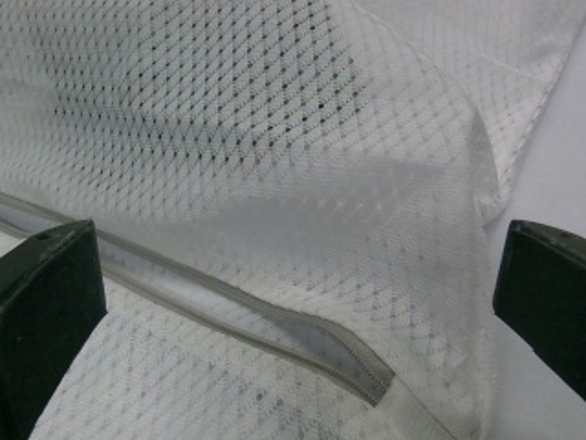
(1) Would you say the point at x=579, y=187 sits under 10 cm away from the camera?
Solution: No.
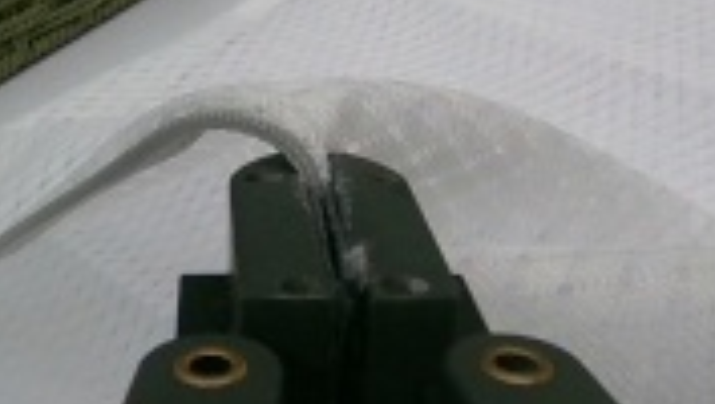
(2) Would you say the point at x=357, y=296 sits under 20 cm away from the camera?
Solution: Yes.
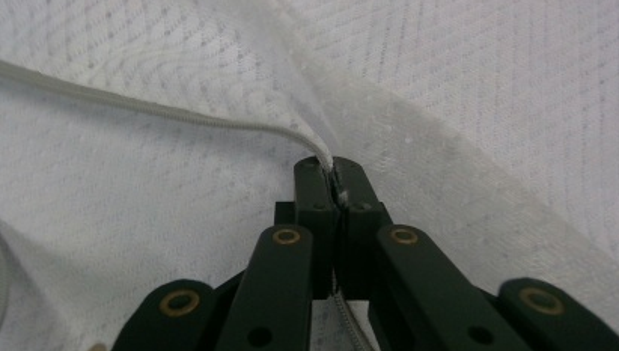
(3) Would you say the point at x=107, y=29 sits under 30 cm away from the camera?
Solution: Yes.
